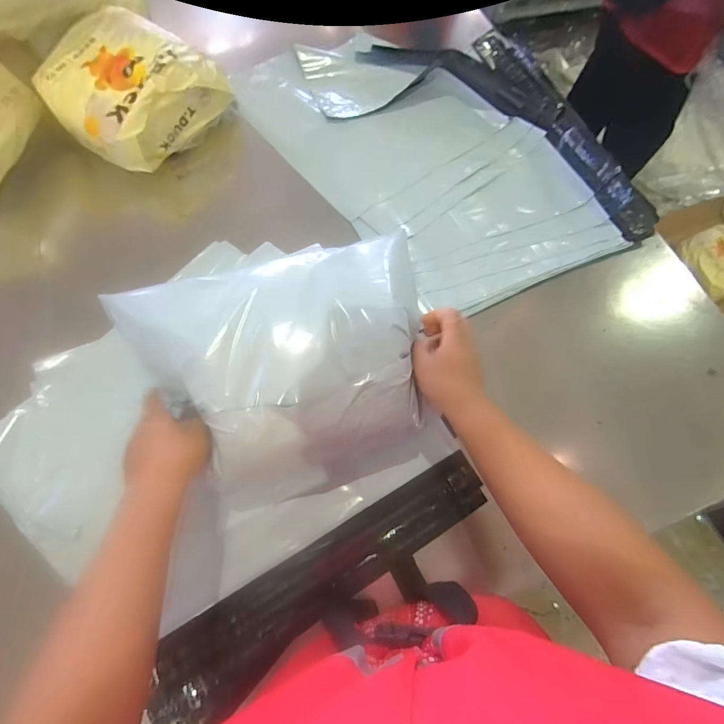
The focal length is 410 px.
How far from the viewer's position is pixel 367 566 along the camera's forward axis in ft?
1.627

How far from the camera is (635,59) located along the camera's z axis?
130.0 cm

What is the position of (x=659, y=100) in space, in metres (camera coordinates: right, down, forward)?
(0.958, -0.843, 1.328)

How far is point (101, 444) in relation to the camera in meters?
0.543

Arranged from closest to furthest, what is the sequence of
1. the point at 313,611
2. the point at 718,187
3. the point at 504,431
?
1. the point at 504,431
2. the point at 313,611
3. the point at 718,187

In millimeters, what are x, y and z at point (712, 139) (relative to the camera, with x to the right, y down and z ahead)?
(1246, -789, 1465)

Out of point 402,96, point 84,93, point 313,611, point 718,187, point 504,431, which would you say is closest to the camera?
point 504,431

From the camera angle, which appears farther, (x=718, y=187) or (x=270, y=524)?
(x=718, y=187)

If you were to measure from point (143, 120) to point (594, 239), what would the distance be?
75.5 centimetres

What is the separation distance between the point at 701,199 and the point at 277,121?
185.5 centimetres

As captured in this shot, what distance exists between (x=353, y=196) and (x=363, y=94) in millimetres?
242

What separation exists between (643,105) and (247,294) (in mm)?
1581

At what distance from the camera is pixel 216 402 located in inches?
17.11

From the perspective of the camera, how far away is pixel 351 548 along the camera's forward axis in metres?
0.503

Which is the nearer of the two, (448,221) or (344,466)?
(344,466)

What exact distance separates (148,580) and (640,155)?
1902mm

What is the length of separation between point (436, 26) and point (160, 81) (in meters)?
1.081

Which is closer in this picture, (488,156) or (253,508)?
(253,508)

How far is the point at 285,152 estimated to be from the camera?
75.6 centimetres

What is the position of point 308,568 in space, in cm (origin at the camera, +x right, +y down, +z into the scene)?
(-6.5, 24.7, 49.4)

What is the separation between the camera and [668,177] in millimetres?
1718

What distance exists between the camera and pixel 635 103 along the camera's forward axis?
4.473ft

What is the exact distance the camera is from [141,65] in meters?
0.674
